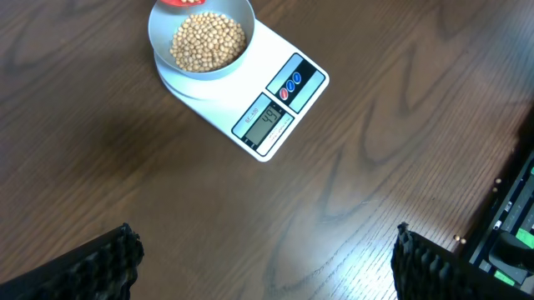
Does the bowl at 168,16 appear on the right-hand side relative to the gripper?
No

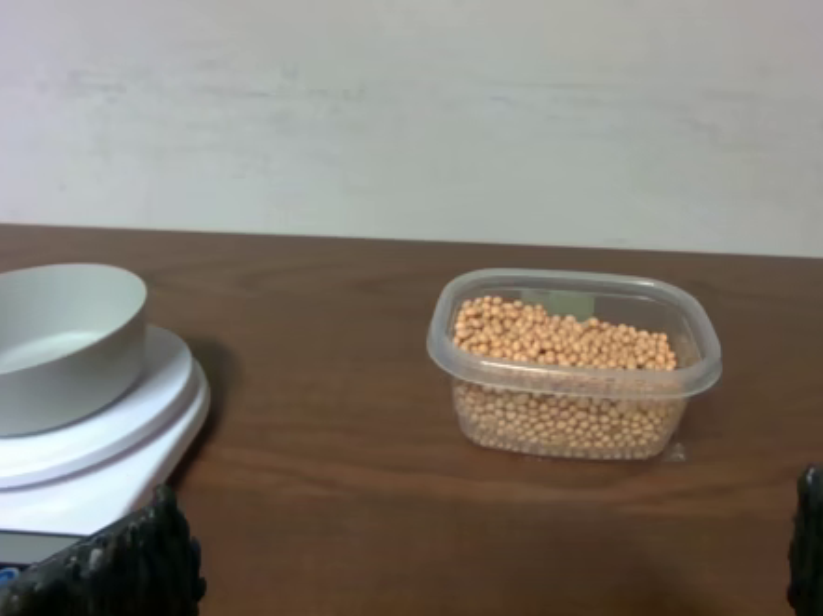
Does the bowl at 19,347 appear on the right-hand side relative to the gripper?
No

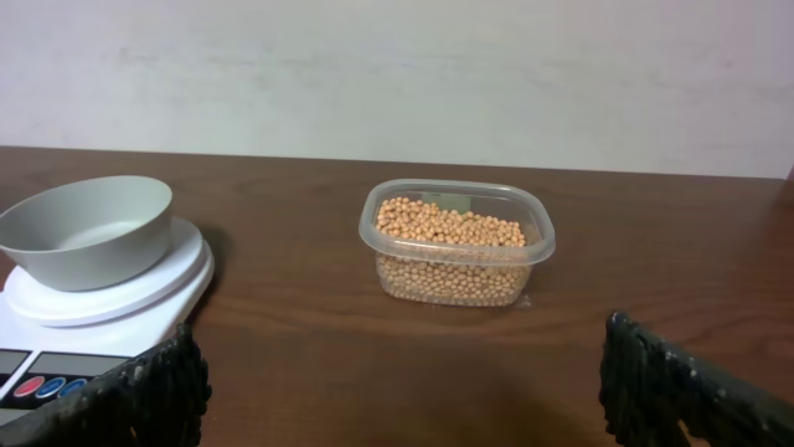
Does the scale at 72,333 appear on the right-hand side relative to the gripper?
No

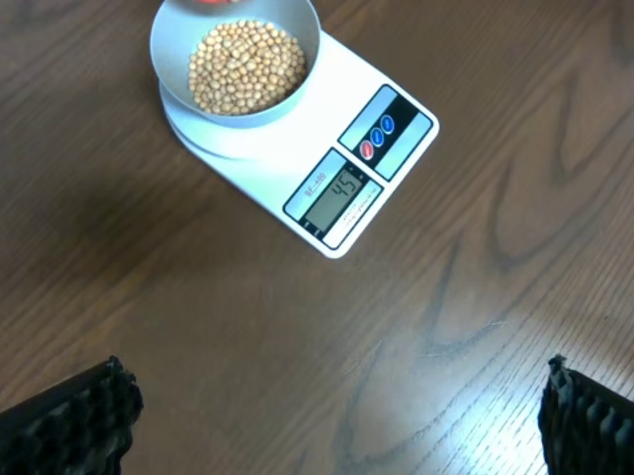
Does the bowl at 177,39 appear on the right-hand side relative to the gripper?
No

